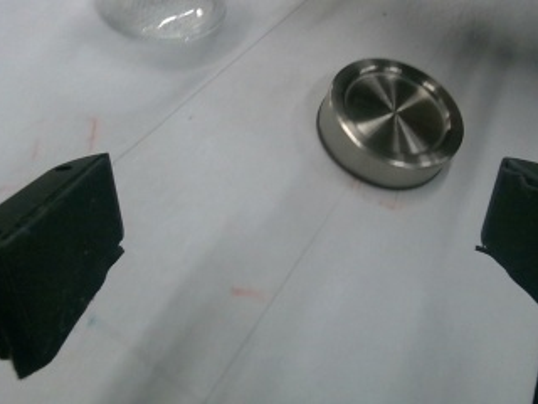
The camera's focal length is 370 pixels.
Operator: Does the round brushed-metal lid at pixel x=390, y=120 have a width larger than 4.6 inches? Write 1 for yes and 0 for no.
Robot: 0
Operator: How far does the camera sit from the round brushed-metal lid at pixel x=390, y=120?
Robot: 18.5 centimeters
